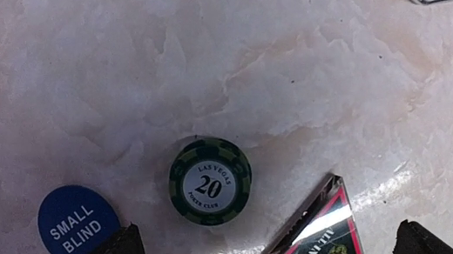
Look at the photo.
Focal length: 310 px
**I'm wondering how far the green chip at x=209, y=183 is from the blue button at x=77, y=219. Reply in plain English.**
I'd say 7.4 cm.

**Estimate depth: the green chip at x=209, y=183. Reply in plain English.**
14.2 cm from the camera.

**Please check if the green chip at x=209, y=183's width goes beyond 9 cm.**
no

